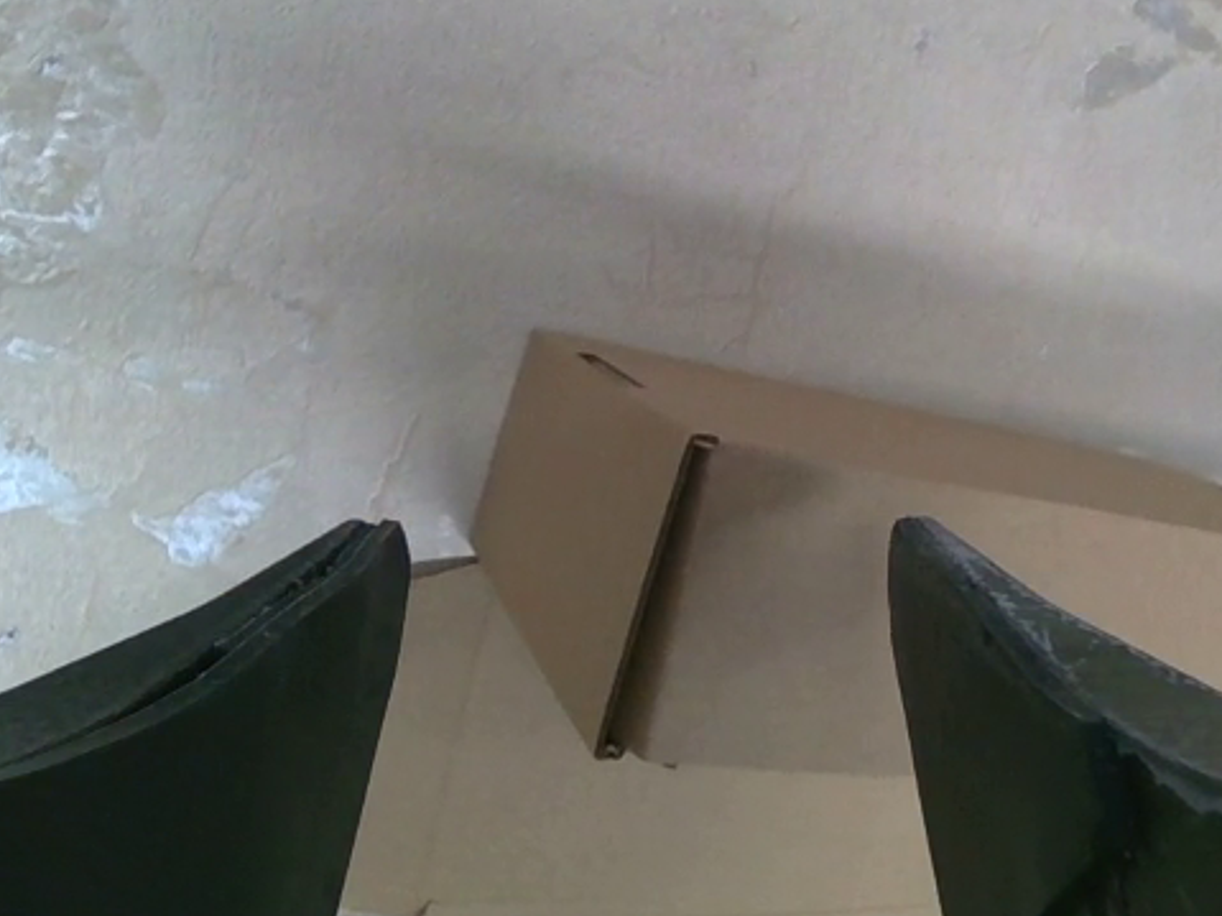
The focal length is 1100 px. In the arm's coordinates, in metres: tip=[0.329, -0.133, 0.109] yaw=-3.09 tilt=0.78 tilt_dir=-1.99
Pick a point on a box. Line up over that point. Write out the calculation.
Box: pixel (656, 634)
Spot straight below the gripper: (609, 516)
Error right in the image ~ 0.003 m
Error up in the image ~ -0.015 m
Image right, in the arm's axes = (cos(yaw), sin(yaw)) = (cos(-3.09), sin(-3.09)) = (-0.999, -0.052)
Image up, in the arm's axes = (-sin(yaw), cos(yaw)) = (0.052, -0.999)
Move = error right * image right + error up * image up = 0.003 * (-0.999, -0.052) + (-0.015) * (0.052, -0.999) = (-0.004, 0.015) m
Goal = tip + move = (0.329, -0.133) + (-0.004, 0.015) = (0.325, -0.118) m
Distance to move = sqrt((-0.004)**2 + 0.015**2) = 0.016 m
Lined up already (within 0.02 m)? 0.016 < 0.02, so yes
